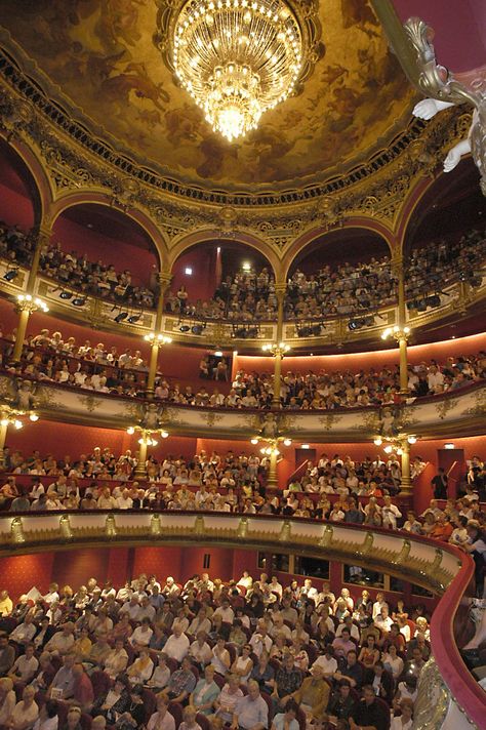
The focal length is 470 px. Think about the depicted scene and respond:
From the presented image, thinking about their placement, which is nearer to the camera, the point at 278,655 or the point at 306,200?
the point at 278,655

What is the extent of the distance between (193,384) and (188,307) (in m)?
3.23

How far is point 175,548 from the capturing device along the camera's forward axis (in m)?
15.1

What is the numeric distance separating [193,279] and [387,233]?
8.92 metres

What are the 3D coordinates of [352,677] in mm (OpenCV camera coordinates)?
(1489, 4258, 6387)

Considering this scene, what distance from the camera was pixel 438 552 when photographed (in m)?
8.62

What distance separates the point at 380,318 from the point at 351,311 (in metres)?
1.29

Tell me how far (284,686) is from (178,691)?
1.45 m

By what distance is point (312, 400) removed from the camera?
16.7 metres

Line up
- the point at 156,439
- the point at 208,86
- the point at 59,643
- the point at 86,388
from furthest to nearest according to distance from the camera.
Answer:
the point at 156,439 > the point at 86,388 > the point at 208,86 > the point at 59,643

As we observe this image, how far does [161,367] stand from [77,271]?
5.02m

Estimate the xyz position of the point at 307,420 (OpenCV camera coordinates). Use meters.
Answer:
(2.17, 1.89, 15.87)

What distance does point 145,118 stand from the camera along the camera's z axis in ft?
51.9

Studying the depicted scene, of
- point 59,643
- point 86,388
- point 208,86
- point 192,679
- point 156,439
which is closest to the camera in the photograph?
point 192,679

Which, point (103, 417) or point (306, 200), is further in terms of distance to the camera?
point (306, 200)

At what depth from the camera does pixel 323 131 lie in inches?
630

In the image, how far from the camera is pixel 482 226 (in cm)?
1638

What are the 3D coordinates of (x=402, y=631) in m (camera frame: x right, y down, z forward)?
(2.91, 4.86, 8.55)

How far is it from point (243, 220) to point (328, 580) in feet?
44.1

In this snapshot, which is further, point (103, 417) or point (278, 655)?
point (103, 417)

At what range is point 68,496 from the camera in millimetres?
12211

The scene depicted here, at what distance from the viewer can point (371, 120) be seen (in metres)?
15.2

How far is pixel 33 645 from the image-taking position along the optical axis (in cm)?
714
